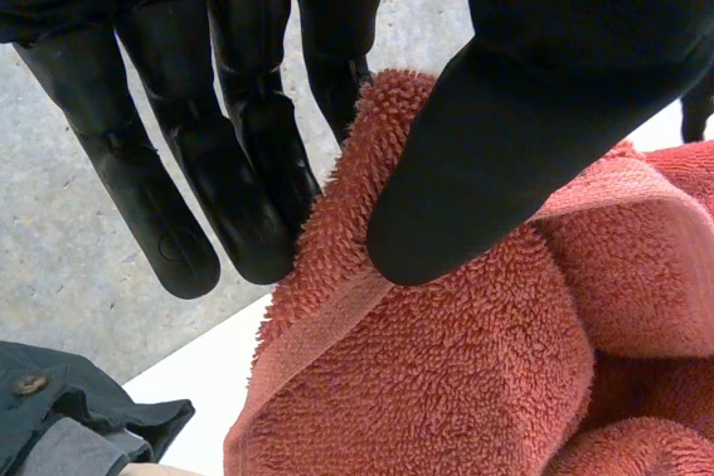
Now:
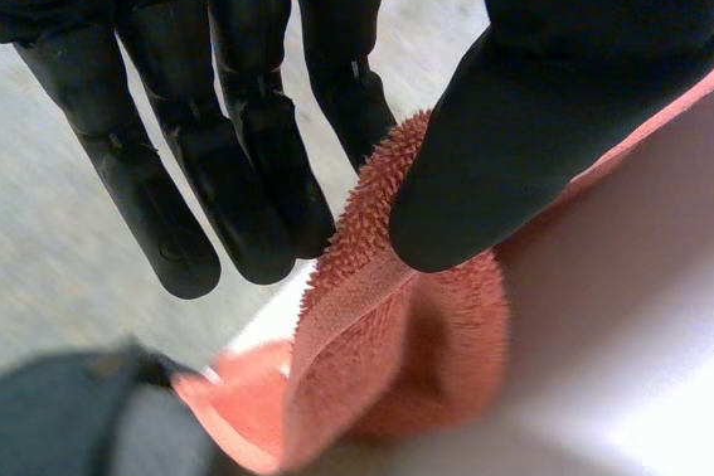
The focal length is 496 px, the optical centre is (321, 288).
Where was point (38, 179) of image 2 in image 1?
[16, 161]
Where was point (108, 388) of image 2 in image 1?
[28, 412]
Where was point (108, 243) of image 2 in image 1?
[69, 238]
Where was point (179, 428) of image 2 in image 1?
[80, 466]
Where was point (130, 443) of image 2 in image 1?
[33, 472]
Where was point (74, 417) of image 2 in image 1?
out of view
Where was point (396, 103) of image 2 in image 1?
hidden
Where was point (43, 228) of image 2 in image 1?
[8, 209]
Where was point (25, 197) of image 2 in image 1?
out of view
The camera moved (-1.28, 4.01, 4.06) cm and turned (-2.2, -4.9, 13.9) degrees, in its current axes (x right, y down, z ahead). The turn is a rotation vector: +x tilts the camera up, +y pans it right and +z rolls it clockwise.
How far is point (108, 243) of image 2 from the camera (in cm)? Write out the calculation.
In image 1: (69, 238)
Lens distortion: small
Without the rotation = (69, 238) rotated by (2.2, 4.9, -13.9) degrees = (113, 276)
Parallax in y = 276 - 243 = 33 px
Pixels from centre = 276 - 288 = -12 px
Depth = (focal length * move down - pixels from centre * move ahead) / parallax = (496 * 4.01 - (-12) * 4.06) / 33 = (1988.96 - (-48.72)) / 33 = 2037.68 / 33 = 61.7 cm
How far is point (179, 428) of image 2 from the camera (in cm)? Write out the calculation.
In image 1: (80, 466)
Lens distortion: small
Without the rotation = (80, 466) rotated by (2.2, 4.9, -13.9) degrees = (178, 485)
Parallax in y = 485 - 428 = 57 px
Pixels from centre = 485 - 288 = 197 px
Depth = (focal length * move down - pixels from centre * move ahead) / parallax = (496 * 4.01 - 197 * 4.06) / 57 = (1988.96 - 799.82) / 57 = 1189.14 / 57 = 20.9 cm
